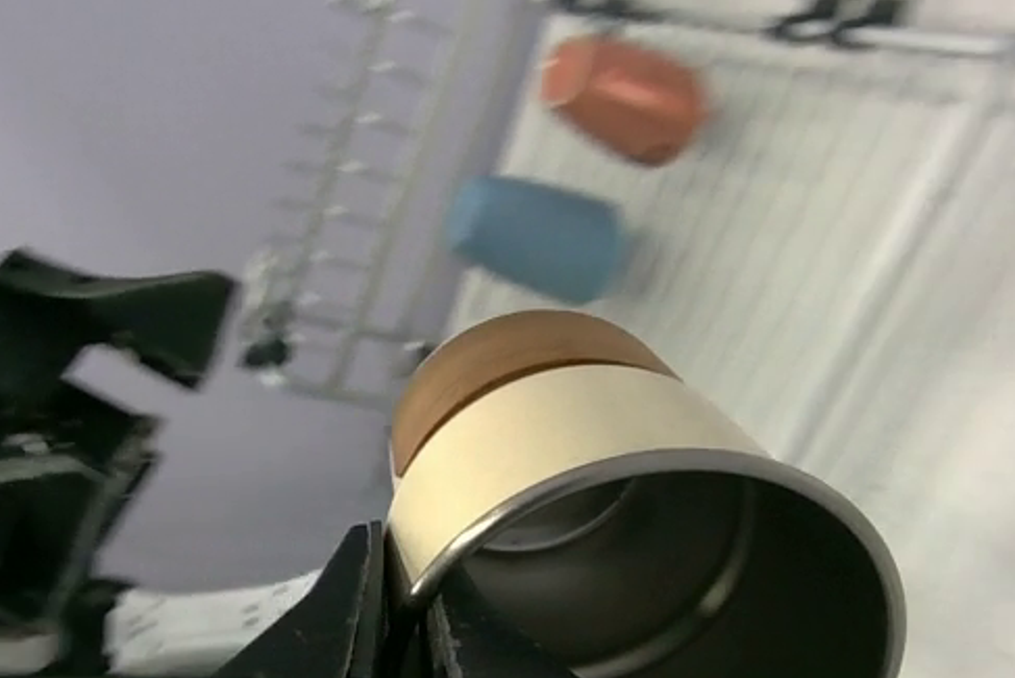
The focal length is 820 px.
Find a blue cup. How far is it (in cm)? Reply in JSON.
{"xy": [547, 238], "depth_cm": 53.1}
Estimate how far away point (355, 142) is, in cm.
78.5
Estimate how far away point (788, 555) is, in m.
0.155
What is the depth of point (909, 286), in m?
0.415
